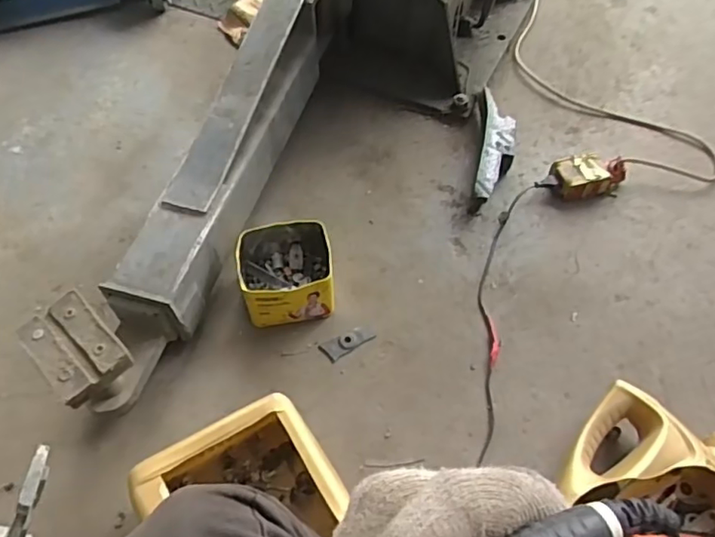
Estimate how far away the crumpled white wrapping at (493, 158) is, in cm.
105.6
